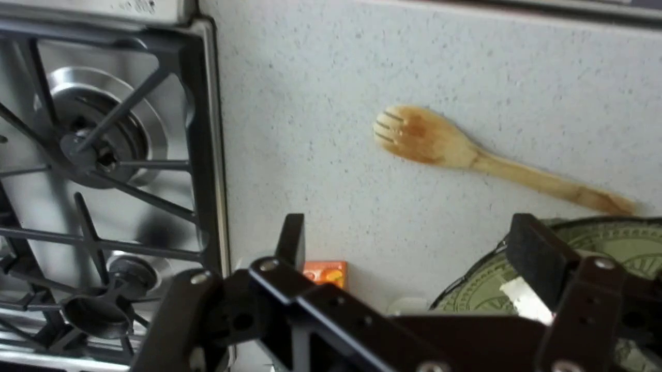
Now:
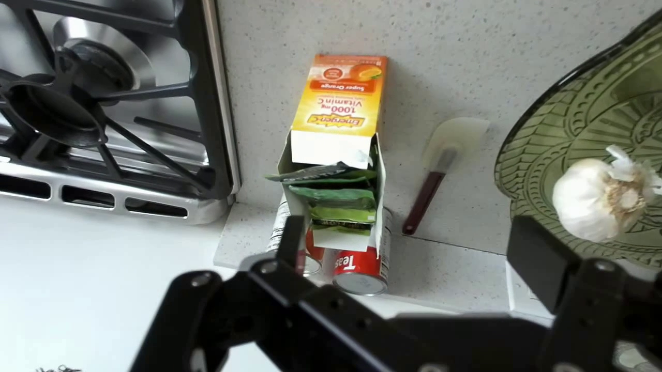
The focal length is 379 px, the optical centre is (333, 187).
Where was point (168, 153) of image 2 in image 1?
hidden
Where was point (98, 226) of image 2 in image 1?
out of view
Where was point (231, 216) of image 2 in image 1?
out of view
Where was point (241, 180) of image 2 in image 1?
[236, 351]
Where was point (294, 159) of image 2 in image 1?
hidden
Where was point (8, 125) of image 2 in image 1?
[43, 320]
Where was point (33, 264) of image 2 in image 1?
out of view
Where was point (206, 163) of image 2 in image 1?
hidden
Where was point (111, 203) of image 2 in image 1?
out of view
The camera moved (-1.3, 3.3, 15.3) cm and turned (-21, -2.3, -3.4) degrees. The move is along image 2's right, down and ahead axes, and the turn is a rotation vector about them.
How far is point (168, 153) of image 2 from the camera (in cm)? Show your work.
Match in image 1: hidden, so can't triangulate
Estimated depth ~ 49.6 cm
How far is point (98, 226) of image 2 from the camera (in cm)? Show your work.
Match in image 1: out of view, so can't triangulate
Estimated depth ~ 56.3 cm
